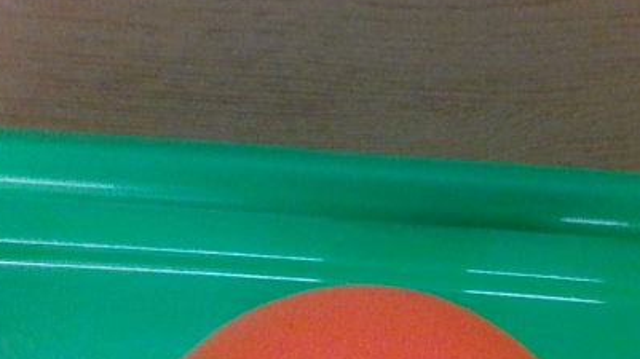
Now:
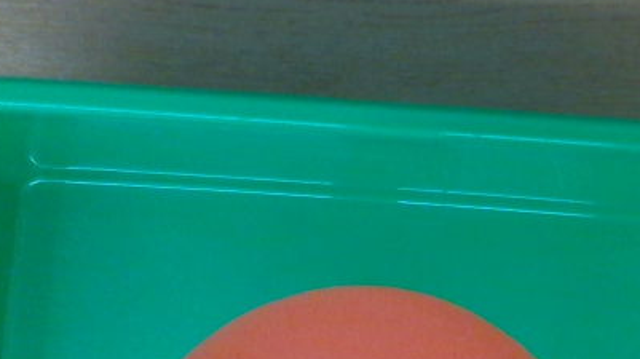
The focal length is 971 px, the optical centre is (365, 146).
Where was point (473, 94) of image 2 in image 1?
[532, 124]
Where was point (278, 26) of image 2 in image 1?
[240, 21]
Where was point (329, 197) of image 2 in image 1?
[315, 279]
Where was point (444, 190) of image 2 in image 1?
[490, 271]
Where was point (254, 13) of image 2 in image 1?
[204, 2]
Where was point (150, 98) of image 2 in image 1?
out of view
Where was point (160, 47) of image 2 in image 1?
[62, 52]
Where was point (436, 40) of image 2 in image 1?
[477, 43]
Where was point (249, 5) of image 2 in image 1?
out of view
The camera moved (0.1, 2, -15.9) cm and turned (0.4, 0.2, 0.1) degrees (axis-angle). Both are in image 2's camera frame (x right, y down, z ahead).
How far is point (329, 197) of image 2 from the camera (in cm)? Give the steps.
Same point in image 1: (315, 279)
Lens distortion: small
With the camera's turn undone = (315, 279) rotated by (-0.4, -0.2, -0.1) degrees = (312, 286)
Shift in y = 286 - 197 = 89 px
Pixels from centre = 286 - 146 = 140 px
Depth = (focal length * move down - pixels from centre * move ahead) / shift = (971 * 2 - 140 * (-15.9)) / 89 = (1942 - (-2226)) / 89 = 4168 / 89 = 46.8 cm
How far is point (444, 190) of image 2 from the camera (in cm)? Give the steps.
Same point in image 1: (490, 271)
Lens distortion: small
With the camera's turn undone = (490, 271) rotated by (-0.4, -0.2, -0.1) degrees = (487, 278)
Shift in y = 278 - 190 = 88 px
Pixels from centre = 278 - 146 = 132 px
Depth = (focal length * move down - pixels from centre * move ahead) / shift = (971 * 2 - 132 * (-15.9)) / 88 = (1942 - (-2098.8)) / 88 = 4040.8 / 88 = 45.9 cm
